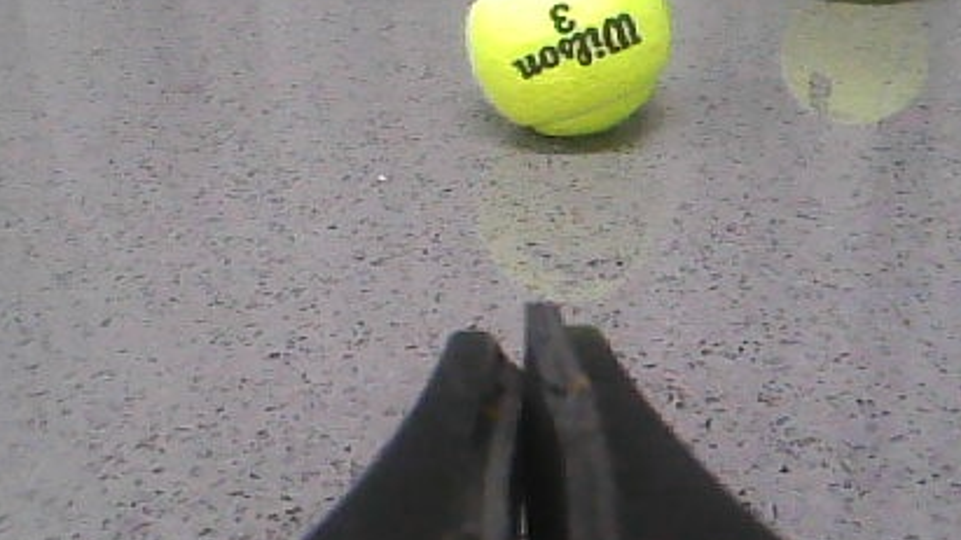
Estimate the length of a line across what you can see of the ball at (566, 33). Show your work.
Real size ≈ 6.5 cm
Endpoints: (466, 33), (669, 33)
Apparent size = 669 − 466 = 203 px
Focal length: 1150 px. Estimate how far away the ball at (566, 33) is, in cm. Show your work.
Distance from the camera = focal length × real size ÷ apparent size = 1150 × 6.5 ÷ 203 = 36.8 cm
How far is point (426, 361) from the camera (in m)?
0.27
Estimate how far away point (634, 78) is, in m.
0.36
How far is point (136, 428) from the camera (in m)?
0.25
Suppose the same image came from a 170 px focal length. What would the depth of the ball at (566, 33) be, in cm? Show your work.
Distance from the camera = focal length × real size ÷ apparent size = 170 × 6.5 ÷ 203 = 5.4 cm
